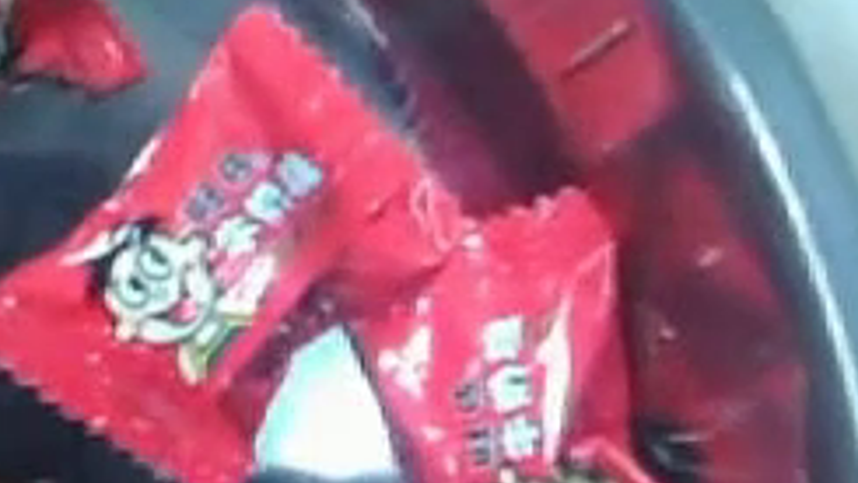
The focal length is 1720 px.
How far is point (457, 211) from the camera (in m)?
0.180
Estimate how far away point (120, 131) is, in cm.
17.9
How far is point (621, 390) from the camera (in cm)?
17.5
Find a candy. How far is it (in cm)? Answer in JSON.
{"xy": [274, 187], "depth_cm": 17.5}
